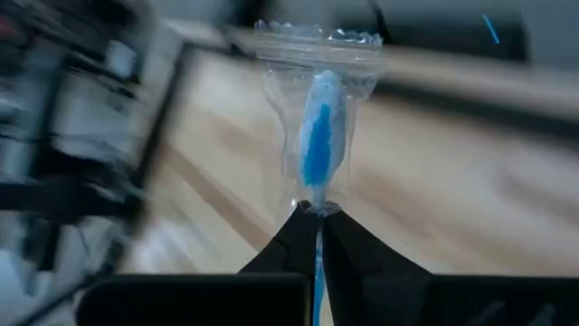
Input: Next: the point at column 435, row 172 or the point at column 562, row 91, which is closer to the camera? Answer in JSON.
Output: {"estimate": "point at column 562, row 91"}
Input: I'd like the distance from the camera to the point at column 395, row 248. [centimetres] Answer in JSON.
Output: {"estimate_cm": 25.4}
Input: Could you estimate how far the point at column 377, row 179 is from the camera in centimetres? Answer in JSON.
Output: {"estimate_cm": 27.3}
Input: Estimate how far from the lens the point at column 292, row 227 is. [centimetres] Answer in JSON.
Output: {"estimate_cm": 8.1}
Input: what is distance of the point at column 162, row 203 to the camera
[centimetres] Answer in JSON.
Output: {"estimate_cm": 52.2}
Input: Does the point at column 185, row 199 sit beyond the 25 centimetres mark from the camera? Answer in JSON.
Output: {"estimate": true}
